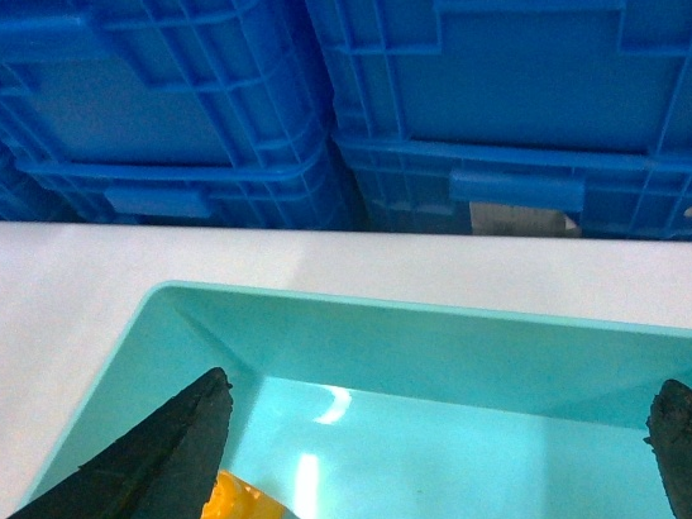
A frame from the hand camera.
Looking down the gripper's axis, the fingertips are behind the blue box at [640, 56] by 25.1cm.
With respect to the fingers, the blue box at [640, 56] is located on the right.
